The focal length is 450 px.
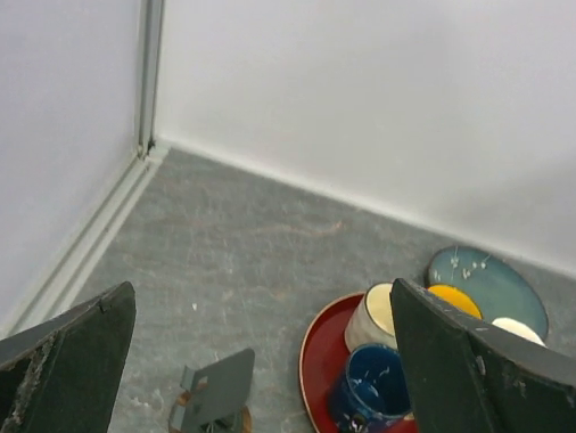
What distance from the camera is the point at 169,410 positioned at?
0.494 meters

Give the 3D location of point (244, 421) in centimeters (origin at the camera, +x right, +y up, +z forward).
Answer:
(-5.1, -23.6, 50.2)

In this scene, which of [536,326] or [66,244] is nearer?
[66,244]

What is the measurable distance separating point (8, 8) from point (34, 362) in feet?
1.416

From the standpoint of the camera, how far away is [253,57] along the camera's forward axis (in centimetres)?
74.5

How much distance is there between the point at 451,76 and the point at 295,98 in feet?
0.828

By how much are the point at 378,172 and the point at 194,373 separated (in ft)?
1.712

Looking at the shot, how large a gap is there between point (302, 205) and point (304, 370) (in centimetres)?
33.1

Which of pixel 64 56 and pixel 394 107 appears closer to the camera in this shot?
pixel 64 56

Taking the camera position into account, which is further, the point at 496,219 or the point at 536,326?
the point at 496,219

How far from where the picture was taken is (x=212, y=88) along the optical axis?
789mm

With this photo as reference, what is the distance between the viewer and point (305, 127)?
81.0 centimetres

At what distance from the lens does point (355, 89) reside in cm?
75.5

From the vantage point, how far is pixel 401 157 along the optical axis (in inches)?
32.34

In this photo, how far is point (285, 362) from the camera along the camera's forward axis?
58.1cm

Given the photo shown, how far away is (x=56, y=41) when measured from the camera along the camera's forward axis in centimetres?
48.4

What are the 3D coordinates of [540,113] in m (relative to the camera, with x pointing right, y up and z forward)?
(0.405, 0.165, 0.736)

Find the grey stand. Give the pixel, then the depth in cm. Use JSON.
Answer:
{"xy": [221, 392], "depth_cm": 42.9}
